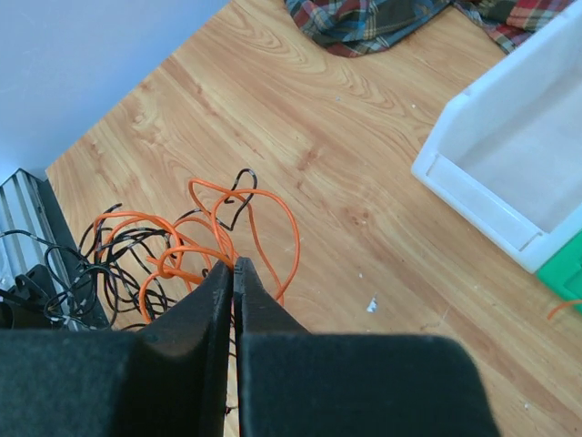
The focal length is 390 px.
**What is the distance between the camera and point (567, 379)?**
282 millimeters.

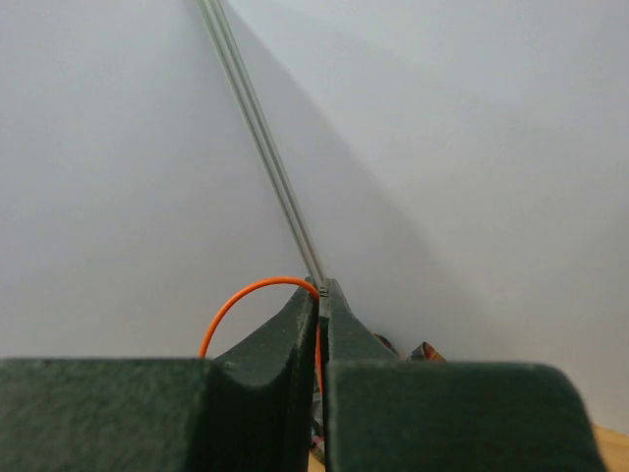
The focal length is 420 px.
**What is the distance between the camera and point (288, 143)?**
918 millimeters.

